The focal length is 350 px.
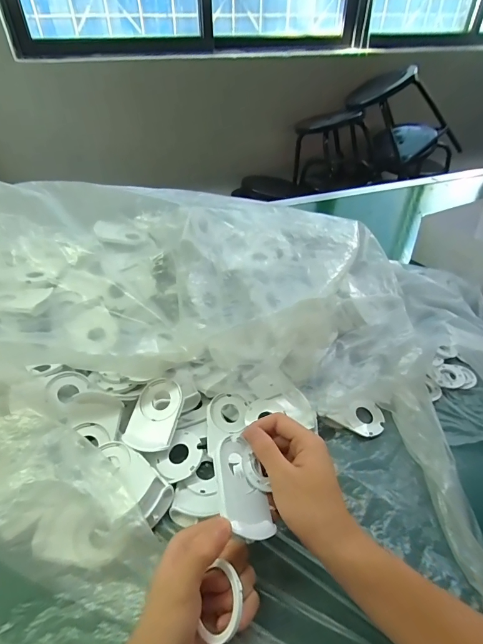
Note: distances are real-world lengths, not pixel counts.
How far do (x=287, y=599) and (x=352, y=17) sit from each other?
2.210 meters

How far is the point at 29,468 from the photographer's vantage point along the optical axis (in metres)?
0.334

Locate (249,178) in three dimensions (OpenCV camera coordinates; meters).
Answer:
(0.038, -0.700, 1.734)

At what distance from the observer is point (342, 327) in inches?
20.18

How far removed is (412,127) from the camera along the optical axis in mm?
1866

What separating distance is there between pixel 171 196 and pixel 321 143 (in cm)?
132.5

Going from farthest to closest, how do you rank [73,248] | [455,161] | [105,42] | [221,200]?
1. [455,161]
2. [105,42]
3. [221,200]
4. [73,248]

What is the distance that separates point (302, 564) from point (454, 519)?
6.11 inches

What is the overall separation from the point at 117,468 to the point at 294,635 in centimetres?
21.9

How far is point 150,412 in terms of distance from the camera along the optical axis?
42.0 centimetres

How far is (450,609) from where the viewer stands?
0.249 m

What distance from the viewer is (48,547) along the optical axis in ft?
1.097

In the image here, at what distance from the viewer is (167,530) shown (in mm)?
356

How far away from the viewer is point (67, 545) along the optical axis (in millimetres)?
340

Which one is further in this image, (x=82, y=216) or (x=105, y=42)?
(x=105, y=42)

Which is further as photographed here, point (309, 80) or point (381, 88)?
point (309, 80)

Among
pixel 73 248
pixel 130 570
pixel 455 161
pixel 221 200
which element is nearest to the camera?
pixel 130 570

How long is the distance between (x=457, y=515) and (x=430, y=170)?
2.171 metres

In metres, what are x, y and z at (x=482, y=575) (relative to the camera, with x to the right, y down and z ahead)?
(0.217, 0.229, 0.320)

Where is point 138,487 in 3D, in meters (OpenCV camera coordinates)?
(-0.104, 0.166, 0.356)

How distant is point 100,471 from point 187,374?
155mm

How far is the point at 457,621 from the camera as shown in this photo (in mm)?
245

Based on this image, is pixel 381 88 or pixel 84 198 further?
pixel 381 88
